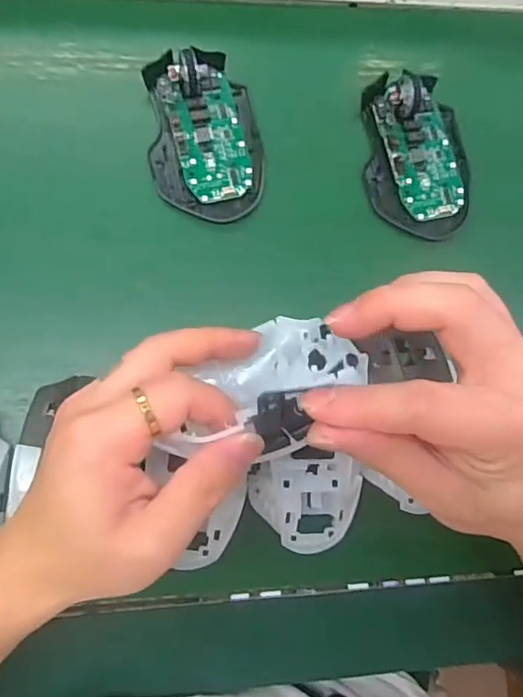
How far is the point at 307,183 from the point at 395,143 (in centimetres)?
6.5

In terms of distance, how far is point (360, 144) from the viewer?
0.390 meters

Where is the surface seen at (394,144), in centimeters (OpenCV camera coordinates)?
(9.0, -13.9, 37.6)

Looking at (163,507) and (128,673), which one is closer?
(163,507)

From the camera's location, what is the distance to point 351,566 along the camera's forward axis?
1.258 feet

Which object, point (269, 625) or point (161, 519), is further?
point (269, 625)

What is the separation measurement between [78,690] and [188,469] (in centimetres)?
19.2

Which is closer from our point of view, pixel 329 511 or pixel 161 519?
pixel 161 519

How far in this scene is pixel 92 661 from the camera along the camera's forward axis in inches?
12.97

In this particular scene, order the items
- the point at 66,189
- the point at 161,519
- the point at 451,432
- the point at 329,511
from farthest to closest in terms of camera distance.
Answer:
the point at 66,189 → the point at 329,511 → the point at 161,519 → the point at 451,432

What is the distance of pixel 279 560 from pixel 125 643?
11.3 cm

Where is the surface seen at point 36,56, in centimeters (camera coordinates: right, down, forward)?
(-15.1, -19.7, 37.2)

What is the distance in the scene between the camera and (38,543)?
231 mm

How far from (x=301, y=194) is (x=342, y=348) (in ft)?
0.471

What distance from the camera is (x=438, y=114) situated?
390mm

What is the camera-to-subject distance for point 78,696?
0.323 meters

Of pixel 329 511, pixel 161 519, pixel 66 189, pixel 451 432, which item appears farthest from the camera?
pixel 66 189

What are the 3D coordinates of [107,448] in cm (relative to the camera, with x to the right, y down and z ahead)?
(-6.2, 4.0, 22.1)

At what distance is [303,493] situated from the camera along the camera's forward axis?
320mm

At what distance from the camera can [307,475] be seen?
31.8 centimetres

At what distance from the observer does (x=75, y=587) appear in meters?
0.231

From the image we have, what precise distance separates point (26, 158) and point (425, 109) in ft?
0.894

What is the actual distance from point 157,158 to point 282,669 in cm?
35.4
